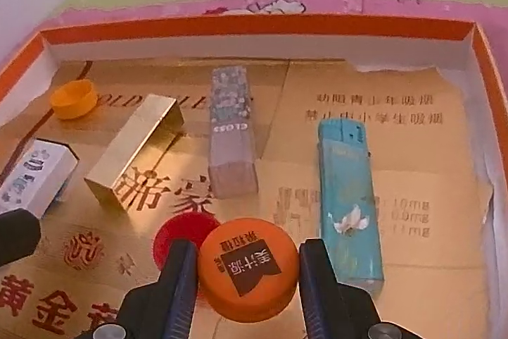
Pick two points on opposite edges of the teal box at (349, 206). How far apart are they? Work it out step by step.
Real size: about 2.3 cm
Edge pixels: (320, 210), (375, 204)
Size in the image = sqrt((375 - 320)^2 + (210 - 204)^2) = 55 px
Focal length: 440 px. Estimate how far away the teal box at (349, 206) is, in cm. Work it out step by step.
Distance from the camera = focal length * real size / size in the image = 440 * 2.3 / 55 = 18.4 cm
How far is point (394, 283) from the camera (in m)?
0.15
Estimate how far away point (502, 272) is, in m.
0.14
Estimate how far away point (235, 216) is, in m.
0.19
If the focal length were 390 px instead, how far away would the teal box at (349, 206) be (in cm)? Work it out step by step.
Distance from the camera = focal length * real size / size in the image = 390 * 2.3 / 55 = 16.3 cm
